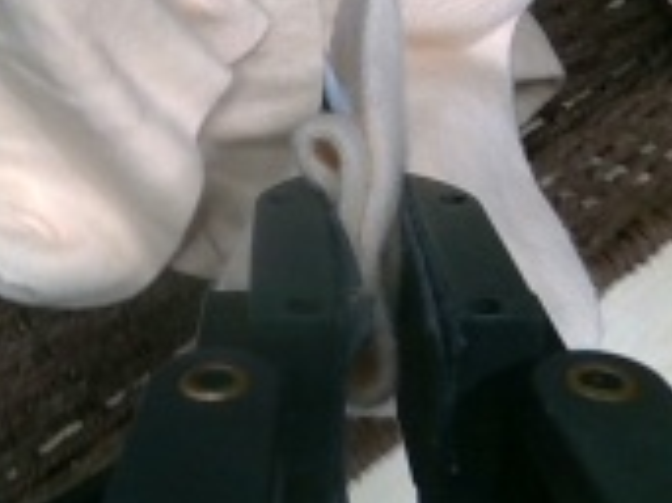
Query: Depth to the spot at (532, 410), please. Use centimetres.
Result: The spot at (532, 410) lies at roughly 7.4 centimeters from the camera.
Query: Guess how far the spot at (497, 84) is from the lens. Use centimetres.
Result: Looking through the camera, the spot at (497, 84) is about 16.3 centimeters away.
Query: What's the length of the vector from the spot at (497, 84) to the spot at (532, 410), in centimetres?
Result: The estimated distance from the spot at (532, 410) to the spot at (497, 84) is 10.0 centimeters.
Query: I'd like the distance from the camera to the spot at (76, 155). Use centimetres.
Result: From the lens, the spot at (76, 155) is about 24.5 centimeters away.
